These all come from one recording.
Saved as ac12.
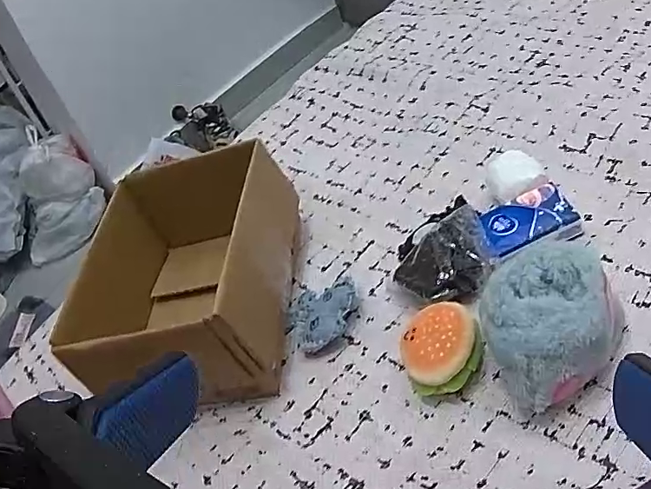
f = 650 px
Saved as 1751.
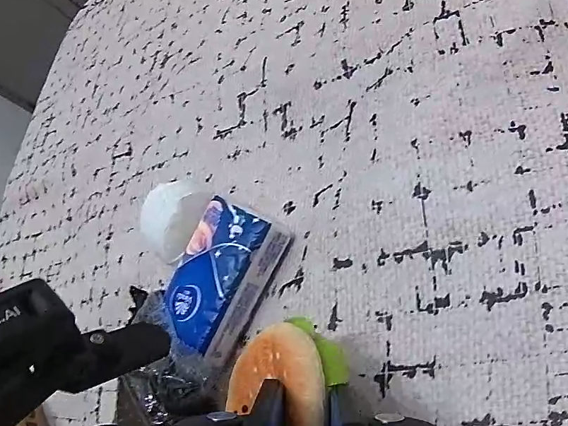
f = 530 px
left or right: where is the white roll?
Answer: left
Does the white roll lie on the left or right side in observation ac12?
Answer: right
